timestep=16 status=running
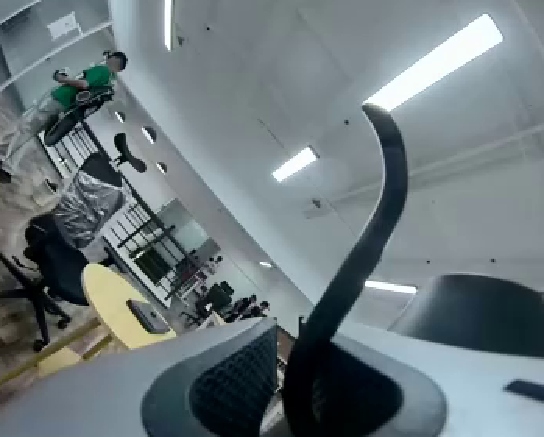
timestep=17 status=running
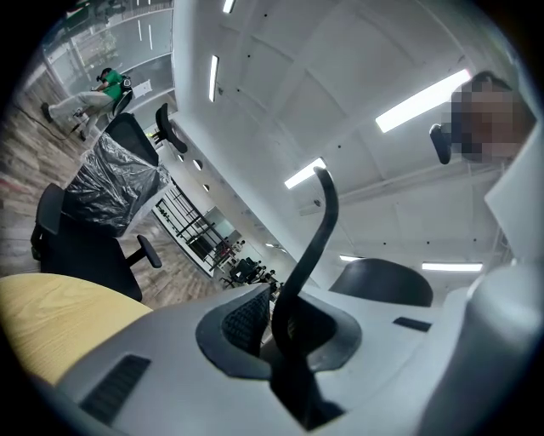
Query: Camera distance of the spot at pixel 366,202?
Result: approximately 2.65 metres
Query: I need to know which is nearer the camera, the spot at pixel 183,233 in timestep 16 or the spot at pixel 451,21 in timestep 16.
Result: the spot at pixel 451,21 in timestep 16
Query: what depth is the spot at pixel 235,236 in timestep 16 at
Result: approximately 6.61 metres
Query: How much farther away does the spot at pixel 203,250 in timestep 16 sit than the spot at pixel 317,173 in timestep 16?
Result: approximately 1.99 metres
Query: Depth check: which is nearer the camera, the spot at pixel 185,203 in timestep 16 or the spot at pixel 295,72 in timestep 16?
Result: the spot at pixel 295,72 in timestep 16
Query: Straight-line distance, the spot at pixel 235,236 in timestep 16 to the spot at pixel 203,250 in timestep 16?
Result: approximately 1.02 metres
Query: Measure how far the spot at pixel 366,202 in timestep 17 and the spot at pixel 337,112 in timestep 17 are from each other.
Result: approximately 2.08 metres
